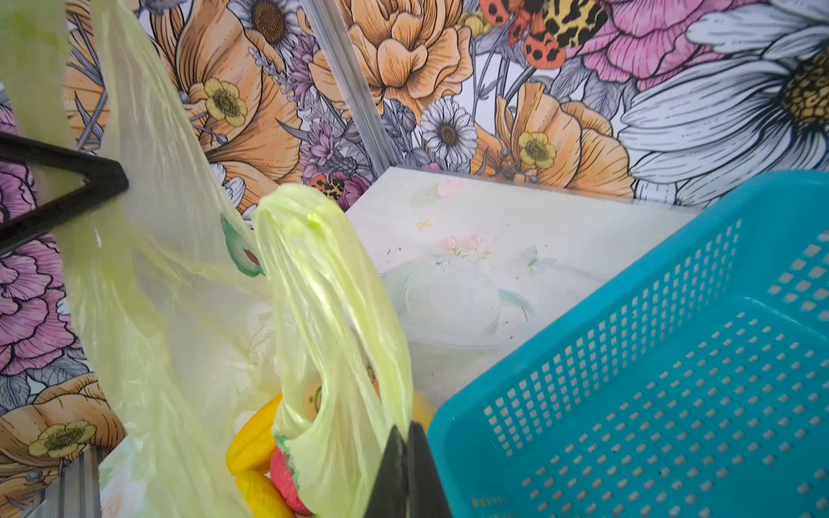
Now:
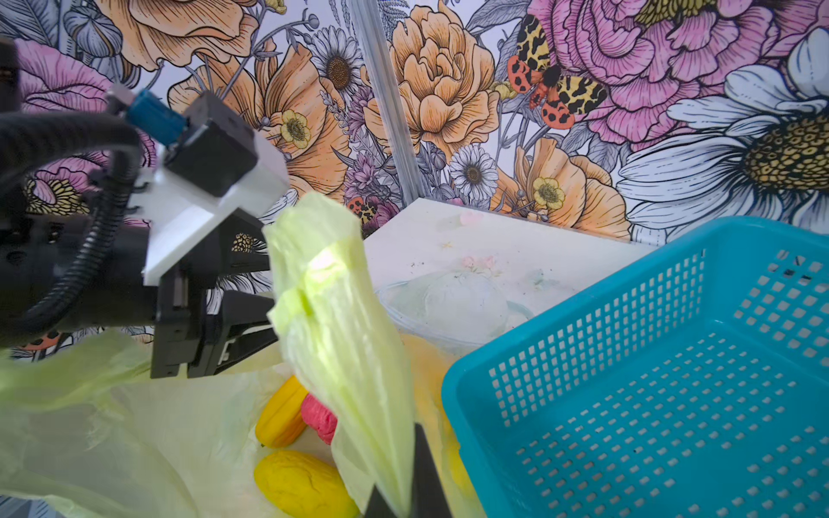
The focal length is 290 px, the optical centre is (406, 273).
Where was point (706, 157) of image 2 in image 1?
[734, 91]
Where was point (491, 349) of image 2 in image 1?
[485, 384]
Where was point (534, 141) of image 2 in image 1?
[517, 88]
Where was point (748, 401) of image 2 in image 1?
[790, 400]
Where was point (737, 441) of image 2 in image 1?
[782, 453]
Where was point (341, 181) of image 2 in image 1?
[295, 159]
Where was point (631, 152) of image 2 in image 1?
[637, 91]
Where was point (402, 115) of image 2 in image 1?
[357, 69]
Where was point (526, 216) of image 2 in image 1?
[512, 179]
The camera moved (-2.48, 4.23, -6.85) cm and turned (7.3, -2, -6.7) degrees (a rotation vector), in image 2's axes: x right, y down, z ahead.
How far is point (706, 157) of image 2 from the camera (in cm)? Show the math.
Match in image 1: (734, 91)
Lens distortion: small, but non-square pixels can throw off triangulation
Depth ≈ 35.2 cm
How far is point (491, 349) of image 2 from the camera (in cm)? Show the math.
Match in image 1: (485, 384)
Lens distortion: small
With the camera's turn undone = (485, 384) rotated by (-7.3, 2, 6.7) degrees = (485, 440)
Shift in y = 440 - 349 = 91 px
Pixels from centre = 440 - 273 = 167 px
Depth = (focal length · move down - pixels from centre · move ahead) / shift = (290 · 4.23 - 167 · (-6.85)) / 91 = (1226.7 - (-1143.95)) / 91 = 2370.65 / 91 = 26.1 cm
